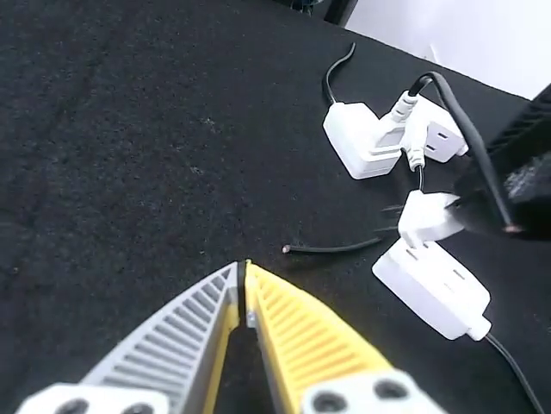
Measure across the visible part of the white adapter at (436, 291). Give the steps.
Real size ≈ 3.2 cm
Endpoints: (417, 314), (461, 264)
Size in the image = sqrt((461 - 417)^2 + (314 - 264)^2) = 67 px
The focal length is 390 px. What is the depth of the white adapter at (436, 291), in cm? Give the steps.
Depth = focal length * real size / size in the image = 390 * 3.2 / 67 = 18.6 cm
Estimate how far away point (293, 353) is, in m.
0.09
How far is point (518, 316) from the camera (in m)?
0.21
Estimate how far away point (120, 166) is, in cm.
18.7
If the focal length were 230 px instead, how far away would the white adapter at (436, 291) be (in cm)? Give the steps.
Depth = focal length * real size / size in the image = 230 * 3.2 / 67 = 11.0 cm
